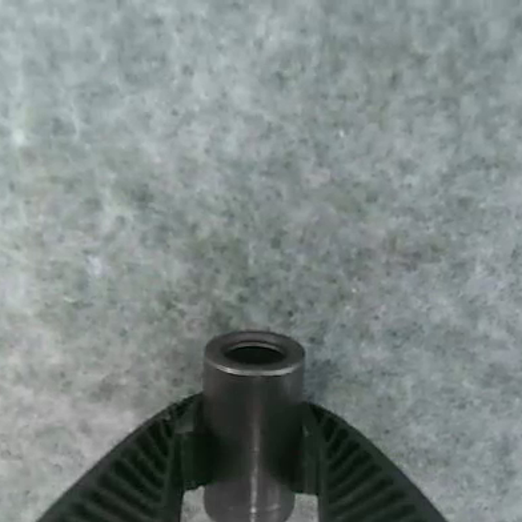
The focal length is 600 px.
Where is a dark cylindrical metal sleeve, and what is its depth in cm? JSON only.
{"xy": [252, 405], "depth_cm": 10.7}
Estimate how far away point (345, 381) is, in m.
0.125
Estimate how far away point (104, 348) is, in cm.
12.5
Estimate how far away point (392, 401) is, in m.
0.126
